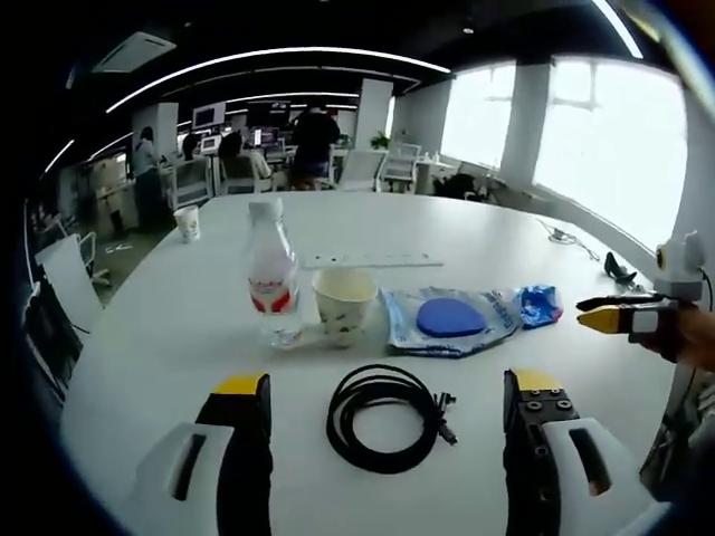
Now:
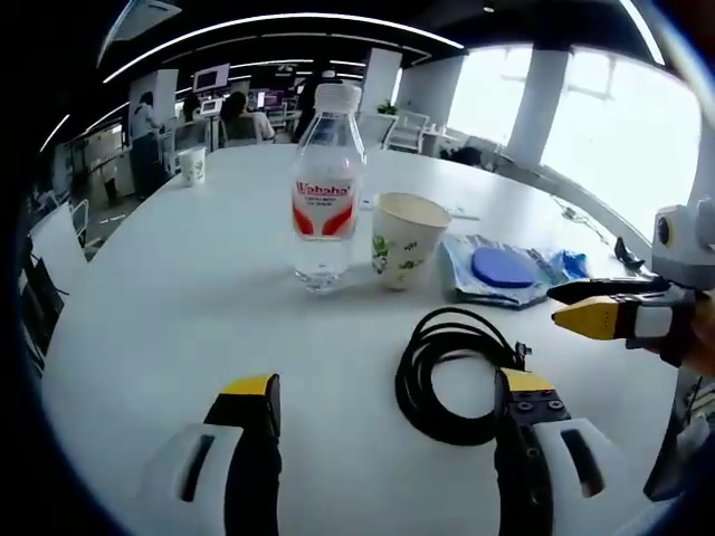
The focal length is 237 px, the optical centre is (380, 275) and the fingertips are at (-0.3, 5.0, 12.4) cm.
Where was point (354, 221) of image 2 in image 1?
[295, 299]
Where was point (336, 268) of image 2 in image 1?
[294, 330]
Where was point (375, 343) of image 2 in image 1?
[318, 390]
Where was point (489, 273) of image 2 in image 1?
[433, 325]
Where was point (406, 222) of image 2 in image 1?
[334, 300]
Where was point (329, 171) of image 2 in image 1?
[267, 270]
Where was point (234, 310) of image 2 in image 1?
[220, 361]
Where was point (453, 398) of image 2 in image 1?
[374, 436]
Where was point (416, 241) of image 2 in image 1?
[344, 313]
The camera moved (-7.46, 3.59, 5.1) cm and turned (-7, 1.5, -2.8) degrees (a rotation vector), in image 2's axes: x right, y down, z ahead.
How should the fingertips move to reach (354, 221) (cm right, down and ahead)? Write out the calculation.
In image 1: (295, 299)
Lens distortion: too large to triangulate
Estimated depth: about 18.4 cm
Right of the camera = (x - centre x) * depth / focal length = (354 - 380) * 18.4 / 237 = -2.0 cm
Down from the camera = (y - centre y) * depth / focal length = (221 - 275) * 18.4 / 237 = -4.2 cm
From the fingertips = (right, down, depth) - fingertips = (-2.0, -4.2, 18.4) - (-0.3, 5.0, 12.4) = (-1.7, -9.2, 6.0) cm
Between the fingers? no
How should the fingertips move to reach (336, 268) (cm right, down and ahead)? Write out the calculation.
In image 1: (294, 330)
Lens distortion: too large to triangulate
Estimated depth: about 20.5 cm
Right of the camera = (x - centre x) * depth / focal length = (336 - 380) * 20.5 / 237 = -3.8 cm
Down from the camera = (y - centre y) * depth / focal length = (268 - 275) * 20.5 / 237 = -0.6 cm
From the fingertips = (right, down, depth) - fingertips = (-3.8, -0.6, 20.5) - (-0.3, 5.0, 12.4) = (-3.5, -5.6, 8.1) cm
Between the fingers? no
